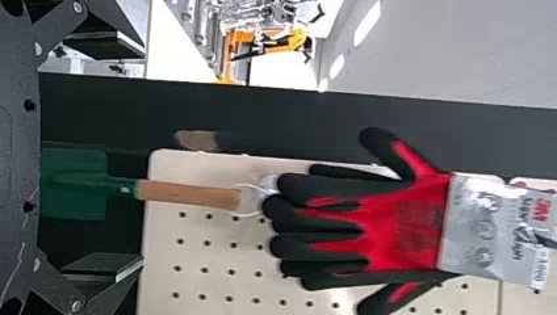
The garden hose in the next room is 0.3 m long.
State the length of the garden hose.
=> 0.3 m
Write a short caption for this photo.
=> Work gloves and a hand trowel by a pegboard
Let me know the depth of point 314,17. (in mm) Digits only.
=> 3578
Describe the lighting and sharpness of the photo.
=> Bright background, slightly soft focus
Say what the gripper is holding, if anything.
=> Nothing; its jaws look open
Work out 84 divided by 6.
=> 14
